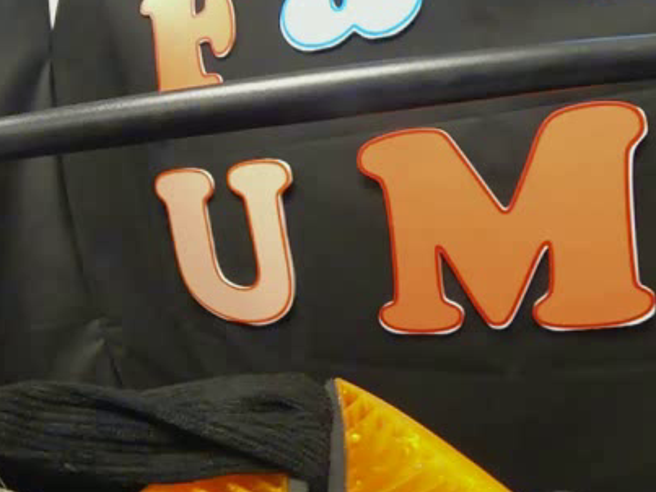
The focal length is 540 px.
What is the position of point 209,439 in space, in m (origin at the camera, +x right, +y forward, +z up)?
(-0.026, 0.110, -0.051)

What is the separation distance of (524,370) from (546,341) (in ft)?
0.183

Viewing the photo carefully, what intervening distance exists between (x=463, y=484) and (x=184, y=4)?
39.86 inches

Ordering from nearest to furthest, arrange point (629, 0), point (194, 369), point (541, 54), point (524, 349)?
point (541, 54), point (629, 0), point (524, 349), point (194, 369)

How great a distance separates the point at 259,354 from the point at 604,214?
1.971ft

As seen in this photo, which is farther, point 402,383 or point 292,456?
point 402,383

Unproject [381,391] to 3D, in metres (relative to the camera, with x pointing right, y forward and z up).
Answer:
(0.080, 0.764, -0.253)

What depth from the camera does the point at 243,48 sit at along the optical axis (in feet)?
2.675

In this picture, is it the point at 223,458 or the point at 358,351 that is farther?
the point at 358,351

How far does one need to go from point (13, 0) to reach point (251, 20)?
2.496 feet

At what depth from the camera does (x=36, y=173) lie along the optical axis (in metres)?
1.070

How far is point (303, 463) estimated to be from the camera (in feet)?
0.354

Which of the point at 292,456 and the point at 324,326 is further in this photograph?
the point at 324,326

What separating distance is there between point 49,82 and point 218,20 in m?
0.591

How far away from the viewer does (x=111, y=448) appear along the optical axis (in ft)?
0.349

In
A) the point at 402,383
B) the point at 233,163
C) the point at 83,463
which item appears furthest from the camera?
the point at 233,163

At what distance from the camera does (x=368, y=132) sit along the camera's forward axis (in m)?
0.699

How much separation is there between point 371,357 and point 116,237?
63.4cm

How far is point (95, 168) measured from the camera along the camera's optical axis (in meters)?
1.060

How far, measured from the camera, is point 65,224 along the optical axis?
3.663 ft

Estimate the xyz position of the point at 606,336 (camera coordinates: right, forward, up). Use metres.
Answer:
(0.345, 0.589, -0.146)

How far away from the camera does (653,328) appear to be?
559mm

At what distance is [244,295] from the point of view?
889 mm
